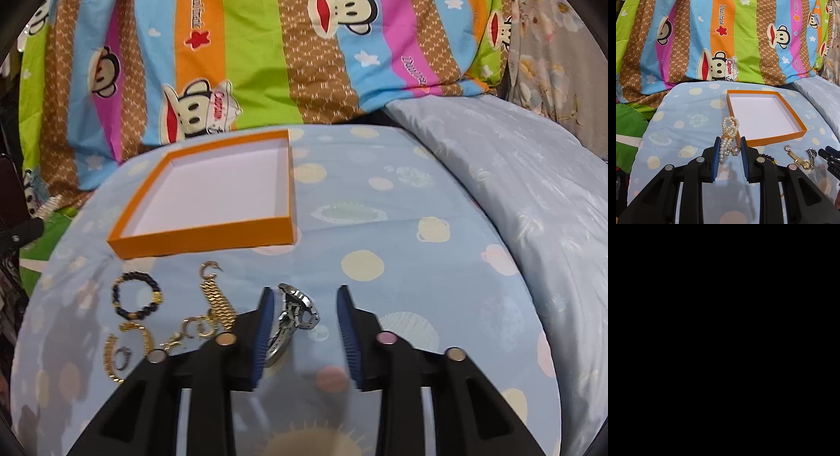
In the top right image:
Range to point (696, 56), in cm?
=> 46.5 cm
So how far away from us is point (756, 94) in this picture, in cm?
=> 38.4 cm
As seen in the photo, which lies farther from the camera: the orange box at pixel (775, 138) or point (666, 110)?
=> Point (666, 110)
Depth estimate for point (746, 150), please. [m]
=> 0.090 m
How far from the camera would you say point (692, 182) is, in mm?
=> 51 mm
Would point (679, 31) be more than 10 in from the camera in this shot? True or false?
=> True
